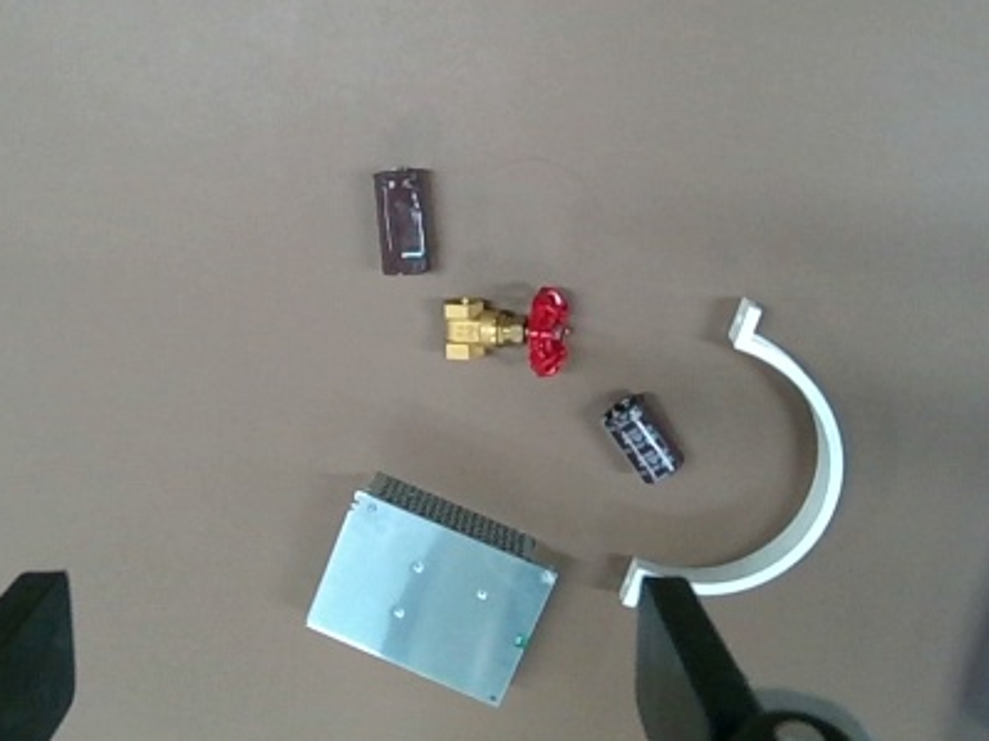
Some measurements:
After a 17cm push forward along its pointing axis, is the end effector still shy of the perforated metal box at (432, 588)? Return JSON.
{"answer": true}
can u tell if the perforated metal box at (432, 588) is left or right of gripper
Return JSON.
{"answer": "right"}
